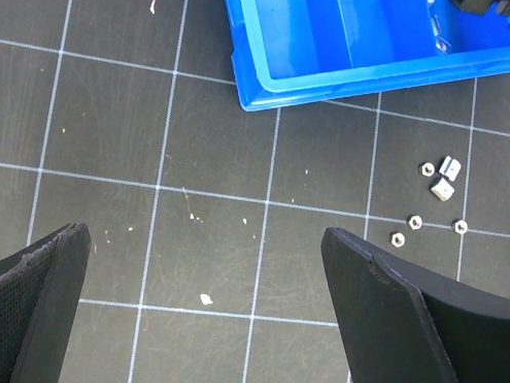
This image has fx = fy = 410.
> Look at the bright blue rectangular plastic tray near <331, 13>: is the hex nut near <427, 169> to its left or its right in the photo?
Right
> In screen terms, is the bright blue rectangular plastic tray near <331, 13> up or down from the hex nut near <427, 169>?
Up
